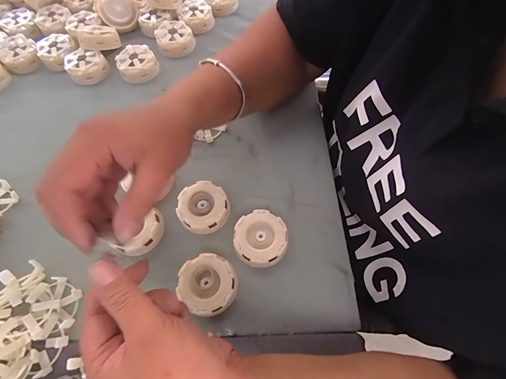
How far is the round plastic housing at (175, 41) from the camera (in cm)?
45.0
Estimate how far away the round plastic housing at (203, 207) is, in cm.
32.0
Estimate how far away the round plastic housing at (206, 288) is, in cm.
28.3
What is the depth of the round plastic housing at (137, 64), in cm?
42.7
